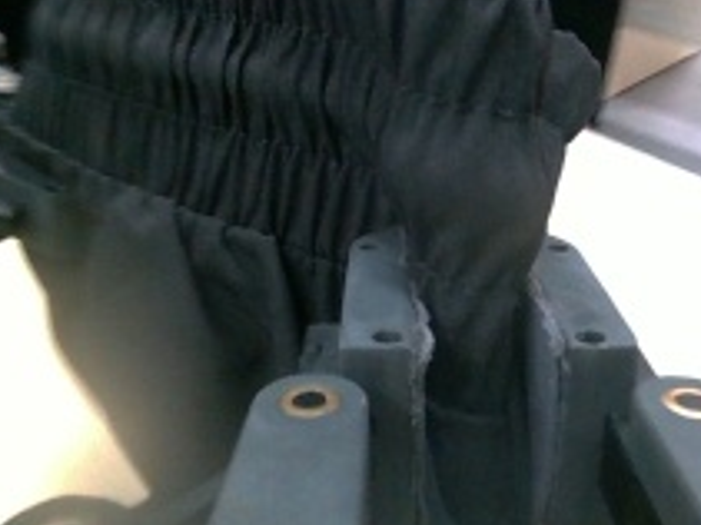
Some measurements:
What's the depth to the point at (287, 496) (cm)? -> 5.9 cm
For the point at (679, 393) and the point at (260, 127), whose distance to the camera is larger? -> the point at (260, 127)
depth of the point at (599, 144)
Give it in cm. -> 57.7 cm
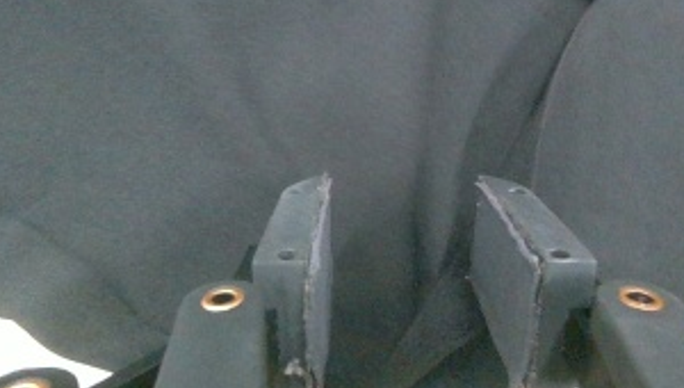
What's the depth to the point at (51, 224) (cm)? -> 14.2 cm
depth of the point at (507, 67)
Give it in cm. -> 18.3 cm
